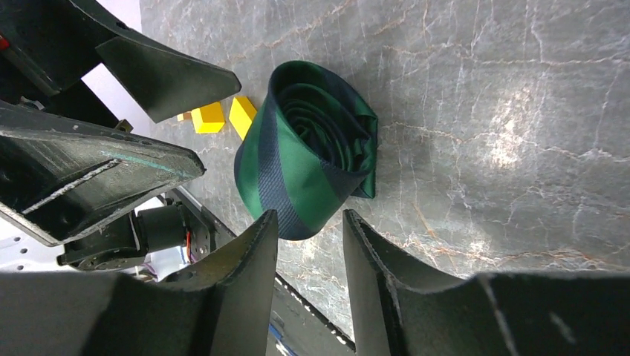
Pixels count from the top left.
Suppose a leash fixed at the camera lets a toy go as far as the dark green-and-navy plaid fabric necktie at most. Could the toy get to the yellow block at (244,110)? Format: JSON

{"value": "no"}

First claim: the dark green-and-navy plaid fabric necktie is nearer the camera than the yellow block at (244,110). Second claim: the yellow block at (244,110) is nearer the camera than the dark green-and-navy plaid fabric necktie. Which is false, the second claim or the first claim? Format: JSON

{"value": "the second claim"}

